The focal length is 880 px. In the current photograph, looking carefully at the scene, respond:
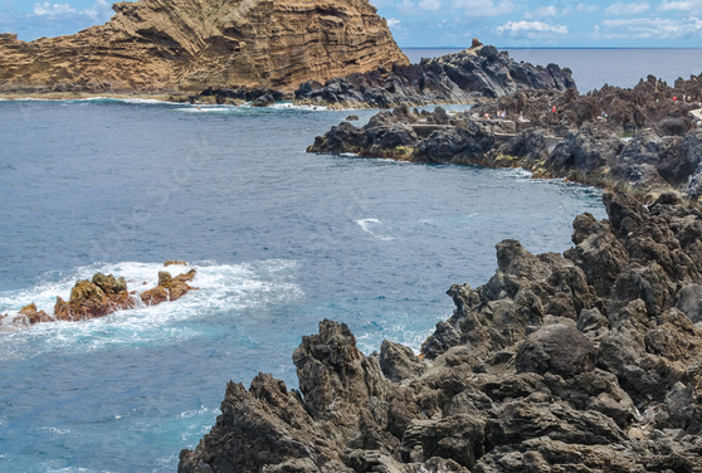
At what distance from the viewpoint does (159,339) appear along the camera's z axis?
3903 cm

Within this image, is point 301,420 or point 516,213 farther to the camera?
point 516,213

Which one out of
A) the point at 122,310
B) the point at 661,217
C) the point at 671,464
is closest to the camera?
the point at 671,464

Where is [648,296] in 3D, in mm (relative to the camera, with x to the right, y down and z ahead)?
(8750, 1759, 25267)

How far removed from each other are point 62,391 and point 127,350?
4669 mm

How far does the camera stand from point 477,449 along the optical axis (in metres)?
16.4

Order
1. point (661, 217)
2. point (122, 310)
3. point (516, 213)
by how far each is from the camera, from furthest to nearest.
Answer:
point (516, 213)
point (122, 310)
point (661, 217)

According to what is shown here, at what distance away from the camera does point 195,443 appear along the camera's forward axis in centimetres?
2887

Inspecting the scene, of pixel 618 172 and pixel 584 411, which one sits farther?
pixel 618 172

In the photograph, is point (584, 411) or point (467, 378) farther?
point (467, 378)

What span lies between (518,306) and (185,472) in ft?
40.3

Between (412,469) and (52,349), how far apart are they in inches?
1012

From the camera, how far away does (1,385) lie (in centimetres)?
3414

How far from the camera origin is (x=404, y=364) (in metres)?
26.5

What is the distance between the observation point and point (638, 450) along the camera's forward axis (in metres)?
13.6

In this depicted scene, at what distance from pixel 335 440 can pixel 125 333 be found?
75.4 ft

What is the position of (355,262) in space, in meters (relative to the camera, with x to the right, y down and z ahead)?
(0.30, 1.56, 52.77)

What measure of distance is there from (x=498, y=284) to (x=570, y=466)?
62.6 ft

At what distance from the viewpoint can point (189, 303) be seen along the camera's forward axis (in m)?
44.5

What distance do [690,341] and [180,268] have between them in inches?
1390

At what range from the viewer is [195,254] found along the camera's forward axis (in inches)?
2163

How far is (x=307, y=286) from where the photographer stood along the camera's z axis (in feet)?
155

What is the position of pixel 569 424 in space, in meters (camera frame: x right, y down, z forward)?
(3.97, 3.43, 15.68)
